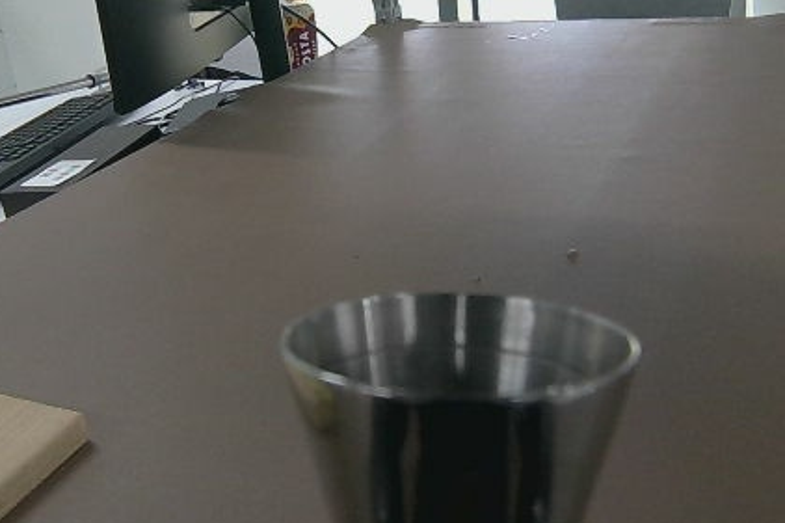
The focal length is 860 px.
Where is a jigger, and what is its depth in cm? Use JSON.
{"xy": [458, 410], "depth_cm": 9.7}
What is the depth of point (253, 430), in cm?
44.0
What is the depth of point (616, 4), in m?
2.212
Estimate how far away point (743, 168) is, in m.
0.688
